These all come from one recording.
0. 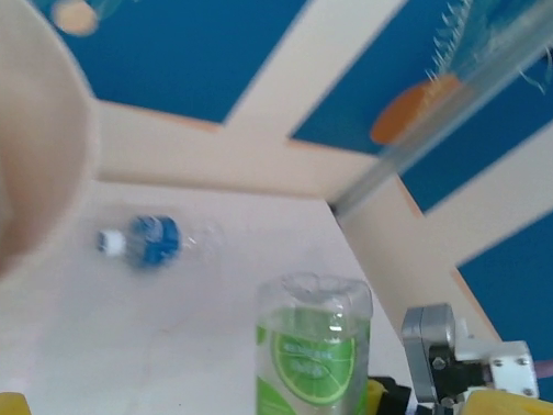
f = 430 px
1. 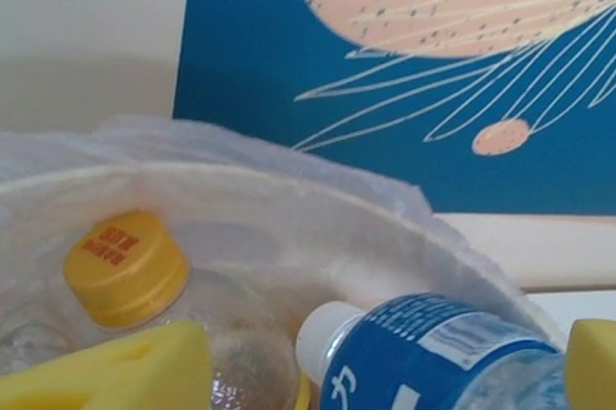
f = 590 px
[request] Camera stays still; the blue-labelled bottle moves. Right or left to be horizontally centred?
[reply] left
